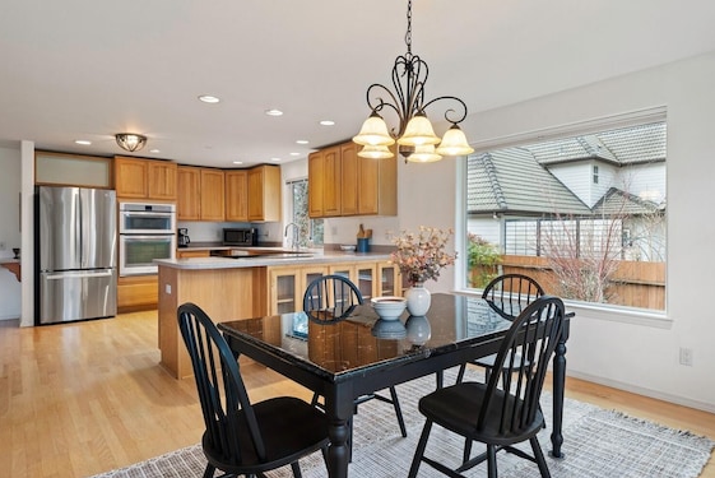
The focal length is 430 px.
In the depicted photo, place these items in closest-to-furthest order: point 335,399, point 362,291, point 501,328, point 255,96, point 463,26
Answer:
point 335,399
point 501,328
point 463,26
point 255,96
point 362,291

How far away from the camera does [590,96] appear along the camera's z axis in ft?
10.3

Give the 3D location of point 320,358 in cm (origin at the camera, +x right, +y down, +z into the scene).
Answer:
(-12, 40, 144)

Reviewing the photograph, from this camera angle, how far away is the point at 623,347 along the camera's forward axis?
2984 mm

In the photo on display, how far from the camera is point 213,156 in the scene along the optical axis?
6091 mm

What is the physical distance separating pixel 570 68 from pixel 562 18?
0.74m

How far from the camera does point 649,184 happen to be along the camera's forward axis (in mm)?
2970

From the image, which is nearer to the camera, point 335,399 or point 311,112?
point 335,399

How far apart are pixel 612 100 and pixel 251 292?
10.5 ft

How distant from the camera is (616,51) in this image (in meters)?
2.57

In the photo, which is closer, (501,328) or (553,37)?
(501,328)

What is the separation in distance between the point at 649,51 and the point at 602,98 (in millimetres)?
514

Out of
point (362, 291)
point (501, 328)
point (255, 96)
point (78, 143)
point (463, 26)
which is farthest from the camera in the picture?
point (78, 143)

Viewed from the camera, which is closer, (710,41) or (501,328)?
(501,328)

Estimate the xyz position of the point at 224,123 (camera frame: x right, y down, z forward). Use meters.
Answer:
(-1.31, -1.15, 4.31)

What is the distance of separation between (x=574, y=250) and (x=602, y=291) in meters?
0.38

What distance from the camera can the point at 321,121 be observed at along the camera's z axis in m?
4.22

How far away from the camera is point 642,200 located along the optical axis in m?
3.01

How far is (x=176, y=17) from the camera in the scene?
7.33 ft

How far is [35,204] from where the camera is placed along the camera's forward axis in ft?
17.6

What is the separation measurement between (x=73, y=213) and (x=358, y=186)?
360 centimetres

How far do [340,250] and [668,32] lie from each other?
4.06 m

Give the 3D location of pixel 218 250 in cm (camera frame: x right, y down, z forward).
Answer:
(-218, 18, 684)
